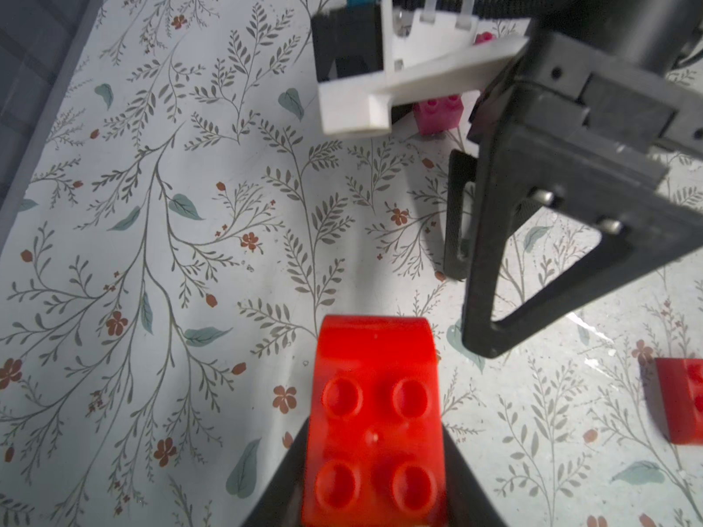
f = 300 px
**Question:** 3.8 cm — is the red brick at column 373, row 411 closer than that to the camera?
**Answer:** No

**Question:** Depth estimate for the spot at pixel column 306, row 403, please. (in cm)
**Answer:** 19.7

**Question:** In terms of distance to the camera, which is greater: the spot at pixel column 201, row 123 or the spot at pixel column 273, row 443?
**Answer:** spot at pixel column 201, row 123

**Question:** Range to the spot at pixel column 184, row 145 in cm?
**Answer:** 25.5

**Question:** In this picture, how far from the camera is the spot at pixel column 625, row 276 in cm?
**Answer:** 9.1

